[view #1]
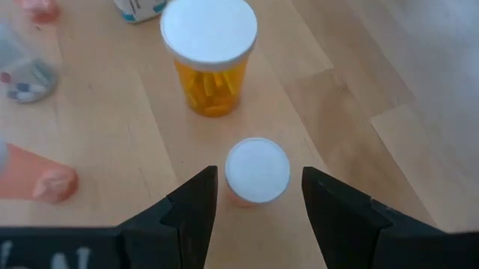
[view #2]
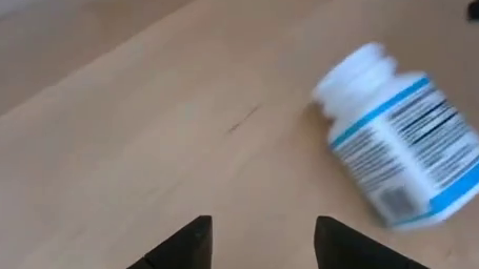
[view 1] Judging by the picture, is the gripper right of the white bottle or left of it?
right
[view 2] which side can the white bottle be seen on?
right
